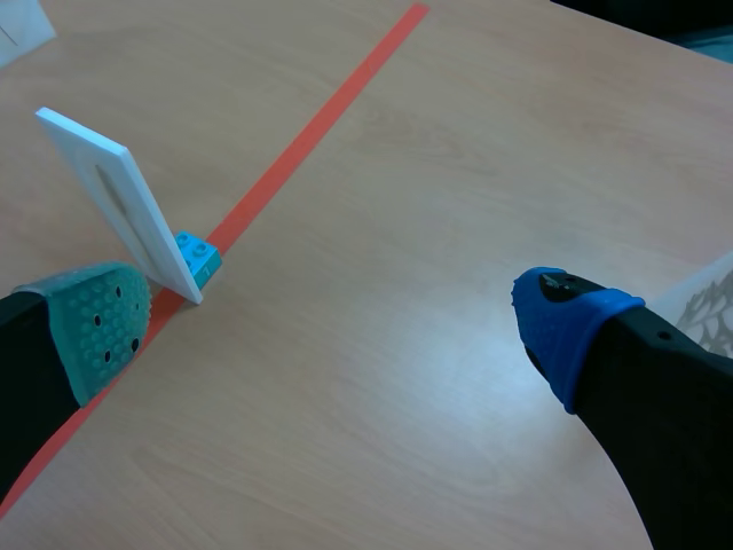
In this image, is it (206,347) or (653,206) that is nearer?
(206,347)

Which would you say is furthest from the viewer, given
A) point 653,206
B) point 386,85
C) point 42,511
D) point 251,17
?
point 251,17

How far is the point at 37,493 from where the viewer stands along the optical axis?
256 mm

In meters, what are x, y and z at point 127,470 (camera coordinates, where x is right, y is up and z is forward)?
(-0.147, -0.118, 0.264)

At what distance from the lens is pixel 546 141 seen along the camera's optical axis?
1.372 ft

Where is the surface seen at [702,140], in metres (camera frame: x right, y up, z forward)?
(0.324, 0.130, 0.435)

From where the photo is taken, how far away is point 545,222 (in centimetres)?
37.3

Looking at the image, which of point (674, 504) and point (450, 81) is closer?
point (674, 504)

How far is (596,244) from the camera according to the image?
36.5 centimetres

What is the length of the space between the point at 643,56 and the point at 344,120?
352 millimetres

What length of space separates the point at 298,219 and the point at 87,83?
0.26 meters

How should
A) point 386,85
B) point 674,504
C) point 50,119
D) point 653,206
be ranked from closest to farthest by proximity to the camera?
point 674,504
point 50,119
point 653,206
point 386,85

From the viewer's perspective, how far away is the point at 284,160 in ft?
1.26

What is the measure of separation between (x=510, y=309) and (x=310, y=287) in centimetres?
14.8

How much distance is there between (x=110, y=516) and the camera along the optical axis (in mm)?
253

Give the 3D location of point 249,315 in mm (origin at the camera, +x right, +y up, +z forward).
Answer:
(-88, -30, 316)

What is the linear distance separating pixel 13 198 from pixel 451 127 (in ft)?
1.23

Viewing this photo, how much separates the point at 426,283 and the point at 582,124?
0.798 feet

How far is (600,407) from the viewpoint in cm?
9.0

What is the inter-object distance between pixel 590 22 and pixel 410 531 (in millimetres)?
564

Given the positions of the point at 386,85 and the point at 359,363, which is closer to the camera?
the point at 359,363

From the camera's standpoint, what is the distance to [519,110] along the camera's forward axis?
17.17 inches

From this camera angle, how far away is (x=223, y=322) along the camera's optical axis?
0.31m
